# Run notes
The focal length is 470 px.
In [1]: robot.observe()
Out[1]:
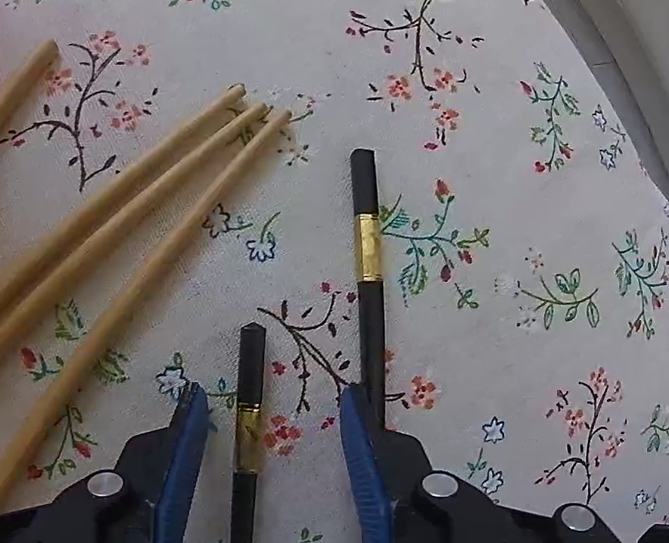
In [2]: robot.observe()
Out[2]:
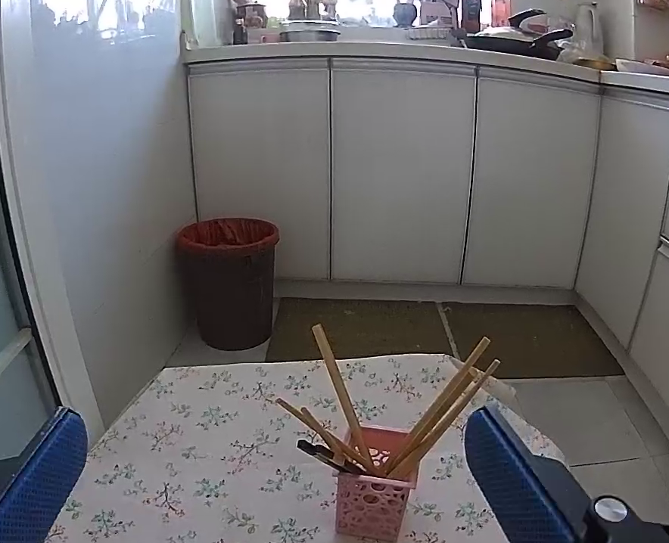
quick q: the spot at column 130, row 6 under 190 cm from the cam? Yes
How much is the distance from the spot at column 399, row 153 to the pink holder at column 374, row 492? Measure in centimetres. 100.6 cm
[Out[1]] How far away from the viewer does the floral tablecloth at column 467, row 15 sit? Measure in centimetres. 16.7 cm
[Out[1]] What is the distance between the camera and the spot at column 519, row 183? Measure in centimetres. 16.1 cm
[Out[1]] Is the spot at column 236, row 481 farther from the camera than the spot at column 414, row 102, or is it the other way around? The spot at column 414, row 102
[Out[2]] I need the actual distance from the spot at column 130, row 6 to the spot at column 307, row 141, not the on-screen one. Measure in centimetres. 59.5 cm
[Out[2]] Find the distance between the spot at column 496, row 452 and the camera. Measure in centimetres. 9.6 cm
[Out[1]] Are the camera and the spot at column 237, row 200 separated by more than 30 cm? No
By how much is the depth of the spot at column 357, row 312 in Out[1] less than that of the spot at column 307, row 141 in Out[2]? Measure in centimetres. 109.9 cm
